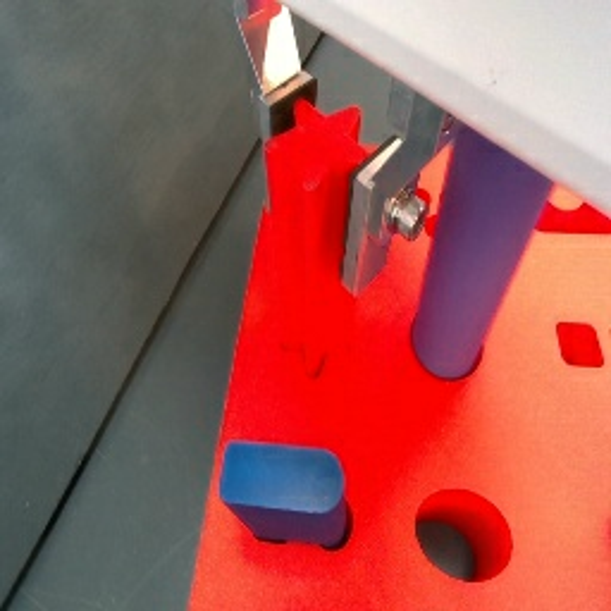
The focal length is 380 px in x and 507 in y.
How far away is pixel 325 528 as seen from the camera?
0.409ft

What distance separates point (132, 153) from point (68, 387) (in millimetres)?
126

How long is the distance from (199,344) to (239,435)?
9.4 centimetres

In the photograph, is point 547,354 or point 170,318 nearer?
point 547,354

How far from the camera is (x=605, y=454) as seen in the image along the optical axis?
15.6 cm

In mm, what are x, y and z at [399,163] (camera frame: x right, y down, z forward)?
(31, -34, 116)

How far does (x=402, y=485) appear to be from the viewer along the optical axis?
158mm

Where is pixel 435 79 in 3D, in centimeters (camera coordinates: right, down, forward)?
(2.6, -3.2, 6.9)

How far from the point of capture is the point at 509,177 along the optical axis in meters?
0.104

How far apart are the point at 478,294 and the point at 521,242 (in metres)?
0.021

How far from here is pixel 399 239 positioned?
0.708 ft

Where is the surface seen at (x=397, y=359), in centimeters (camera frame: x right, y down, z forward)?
(4.9, 1.9, 18.4)

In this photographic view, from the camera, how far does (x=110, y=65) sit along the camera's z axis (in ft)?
0.849

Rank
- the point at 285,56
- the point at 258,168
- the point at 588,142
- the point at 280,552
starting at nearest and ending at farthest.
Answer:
the point at 588,142 < the point at 285,56 < the point at 280,552 < the point at 258,168

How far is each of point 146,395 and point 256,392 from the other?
100 millimetres

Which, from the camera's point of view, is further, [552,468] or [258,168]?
[258,168]

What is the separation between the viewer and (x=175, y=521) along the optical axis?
0.208 meters

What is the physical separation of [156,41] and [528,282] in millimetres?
284

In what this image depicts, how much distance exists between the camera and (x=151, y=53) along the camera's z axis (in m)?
0.279

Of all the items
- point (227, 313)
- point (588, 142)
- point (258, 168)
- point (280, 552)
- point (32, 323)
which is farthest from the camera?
point (258, 168)

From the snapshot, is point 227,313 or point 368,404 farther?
point 227,313

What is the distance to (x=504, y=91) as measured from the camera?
0.061 m

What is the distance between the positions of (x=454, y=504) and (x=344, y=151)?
0.128 metres
